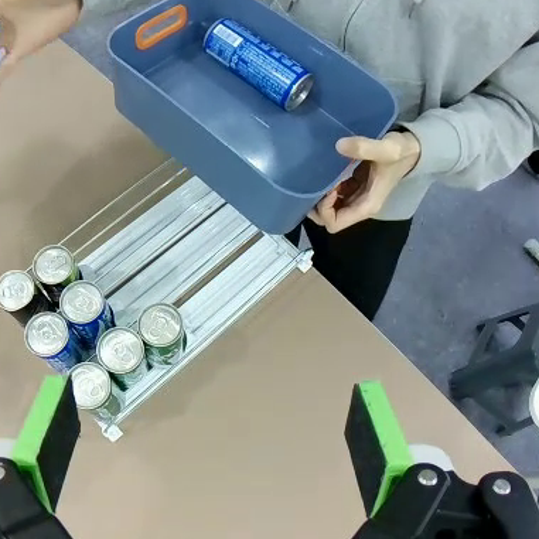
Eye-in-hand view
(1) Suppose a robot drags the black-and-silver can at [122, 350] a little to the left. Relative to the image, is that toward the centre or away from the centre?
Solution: Away from the centre
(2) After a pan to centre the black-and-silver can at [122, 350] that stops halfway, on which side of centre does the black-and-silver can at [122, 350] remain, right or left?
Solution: Left
